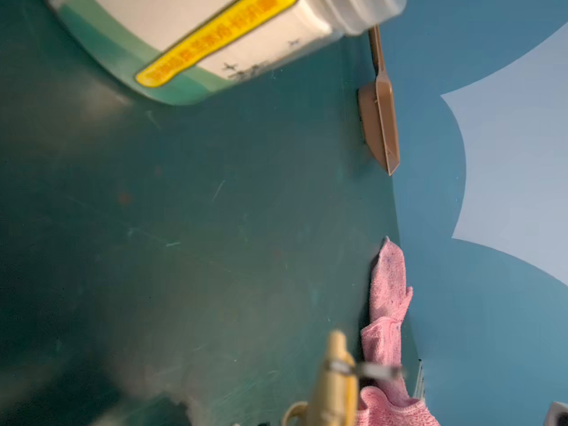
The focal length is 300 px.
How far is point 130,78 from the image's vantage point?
0.343 ft

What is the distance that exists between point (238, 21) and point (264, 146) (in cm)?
10.1

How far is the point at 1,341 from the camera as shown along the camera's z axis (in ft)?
0.238

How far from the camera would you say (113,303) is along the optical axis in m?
0.097

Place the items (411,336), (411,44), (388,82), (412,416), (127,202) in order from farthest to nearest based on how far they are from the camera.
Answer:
(411,336), (411,44), (388,82), (412,416), (127,202)

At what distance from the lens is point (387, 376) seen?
0.903ft

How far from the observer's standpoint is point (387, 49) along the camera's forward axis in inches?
19.28

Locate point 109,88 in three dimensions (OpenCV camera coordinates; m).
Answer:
(-0.058, -0.038, 0.107)

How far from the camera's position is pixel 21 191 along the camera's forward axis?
8.2 cm

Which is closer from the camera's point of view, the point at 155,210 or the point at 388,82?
the point at 155,210

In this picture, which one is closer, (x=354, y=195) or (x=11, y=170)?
(x=11, y=170)

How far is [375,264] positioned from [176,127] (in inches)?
11.57

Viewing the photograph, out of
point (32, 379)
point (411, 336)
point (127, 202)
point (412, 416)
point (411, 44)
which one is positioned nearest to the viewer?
point (32, 379)

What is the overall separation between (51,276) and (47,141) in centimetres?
3.6

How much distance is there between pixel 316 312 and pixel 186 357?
120 mm

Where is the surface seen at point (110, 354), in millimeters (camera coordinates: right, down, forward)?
(-56, 43, 93)

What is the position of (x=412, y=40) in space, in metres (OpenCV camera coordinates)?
(0.189, -0.231, 0.474)

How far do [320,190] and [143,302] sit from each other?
0.166 meters

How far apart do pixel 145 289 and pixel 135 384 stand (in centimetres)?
3.1

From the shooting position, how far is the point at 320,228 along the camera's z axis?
0.239 metres

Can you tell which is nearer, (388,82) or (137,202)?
(137,202)

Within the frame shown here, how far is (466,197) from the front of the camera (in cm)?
48.2

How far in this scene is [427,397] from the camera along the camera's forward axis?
1.946ft
